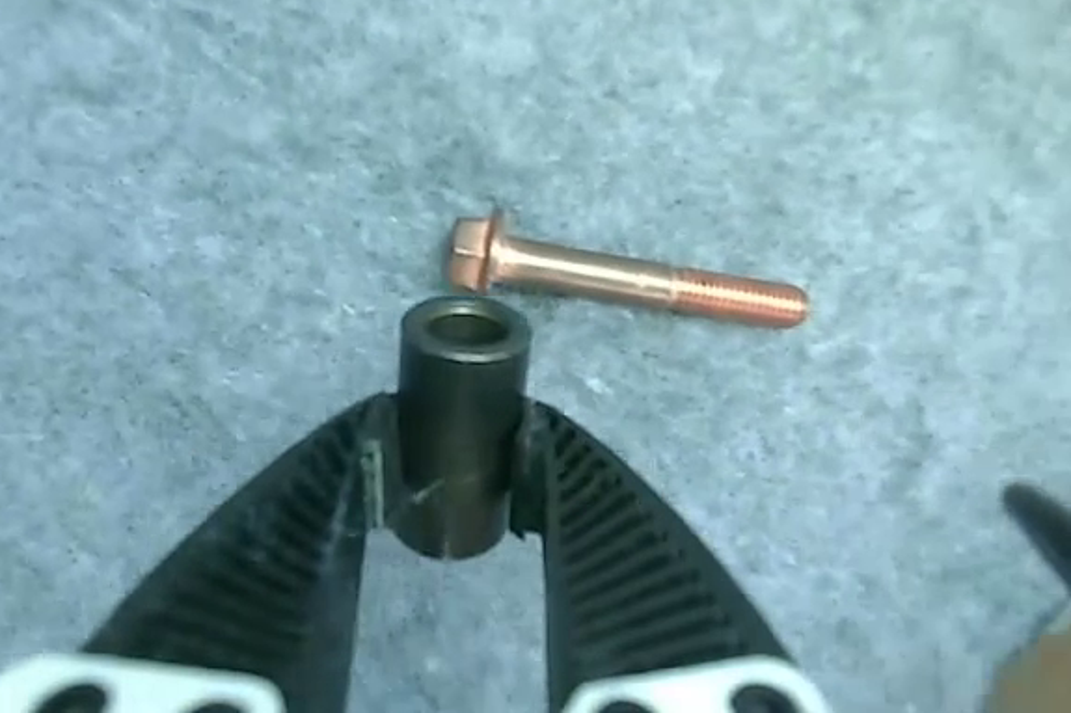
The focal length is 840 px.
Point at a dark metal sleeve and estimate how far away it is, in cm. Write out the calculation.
Position in the image: (451, 423)
Edge pixels: (451, 556), (468, 298)
Apparent span = √((468 − 451)² + (556 − 298)²) = 259 px
Real span ≈ 3.5 cm
Depth = focal length × real span / apparent span = 840 × 3.5 / 259 = 11.4 cm
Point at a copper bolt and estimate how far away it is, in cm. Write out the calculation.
Position in the image: (488, 257)
Edge pixels: (450, 246), (800, 289)
Apparent span = √((800 − 450)² + (289 − 246)²) = 353 px
Real span ≈ 7.4 cm
Depth = focal length × real span / apparent span = 840 × 7.4 / 353 = 17.6 cm
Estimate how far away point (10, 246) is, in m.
0.186
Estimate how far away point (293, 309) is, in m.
0.187
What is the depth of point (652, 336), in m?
0.185
